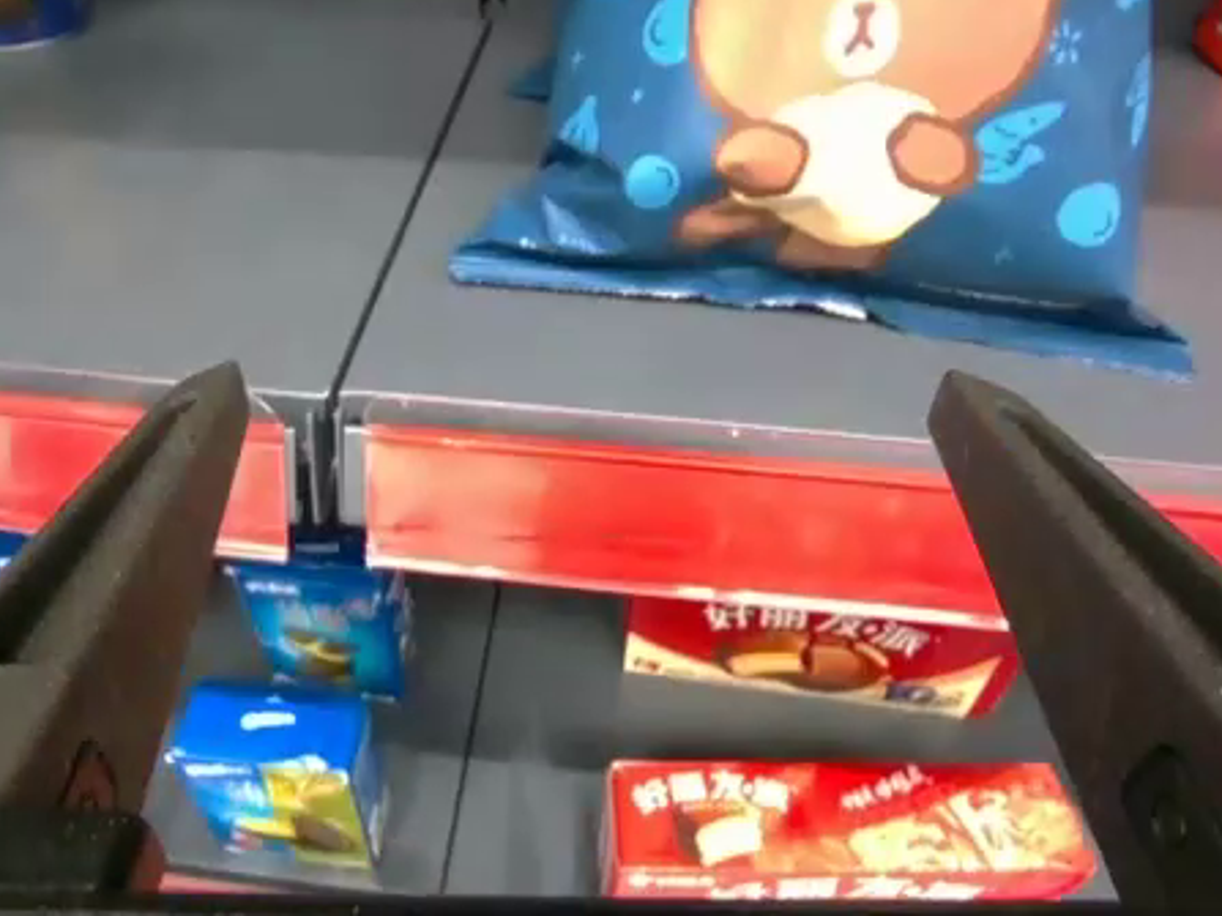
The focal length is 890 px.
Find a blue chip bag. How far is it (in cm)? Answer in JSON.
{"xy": [848, 118], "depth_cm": 25.3}
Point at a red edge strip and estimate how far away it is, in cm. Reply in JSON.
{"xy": [630, 520], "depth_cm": 24.9}
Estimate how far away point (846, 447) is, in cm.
24.5
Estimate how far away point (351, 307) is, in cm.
29.1
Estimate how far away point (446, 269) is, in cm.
30.7
